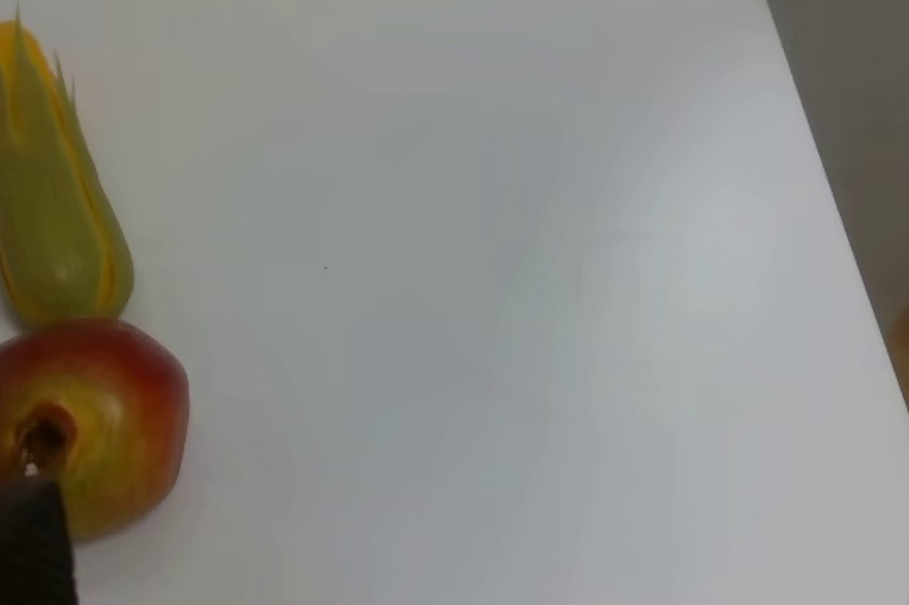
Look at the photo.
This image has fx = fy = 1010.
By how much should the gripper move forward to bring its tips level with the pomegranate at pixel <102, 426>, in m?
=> 0.195
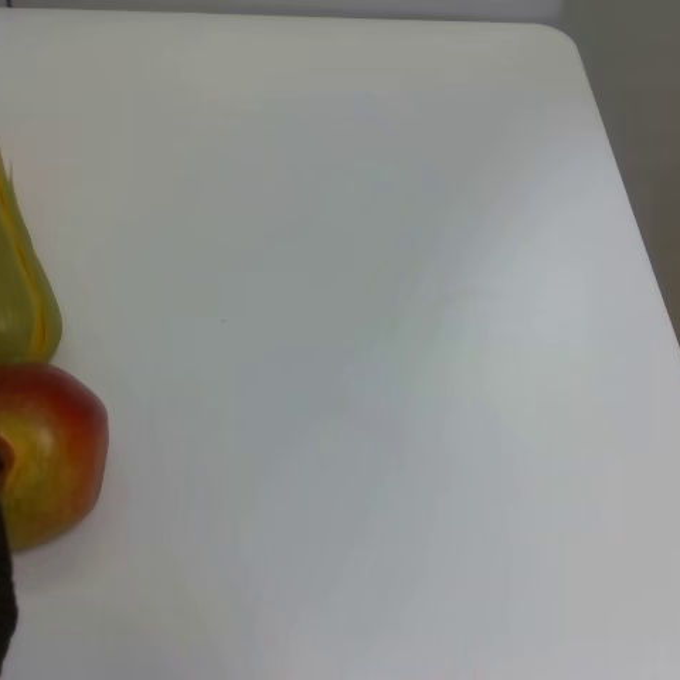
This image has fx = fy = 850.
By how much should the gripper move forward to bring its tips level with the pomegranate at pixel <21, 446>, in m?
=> 0.194
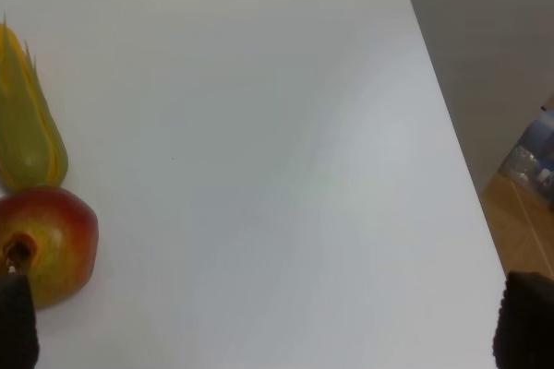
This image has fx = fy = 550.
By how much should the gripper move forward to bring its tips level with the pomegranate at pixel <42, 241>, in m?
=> 0.194
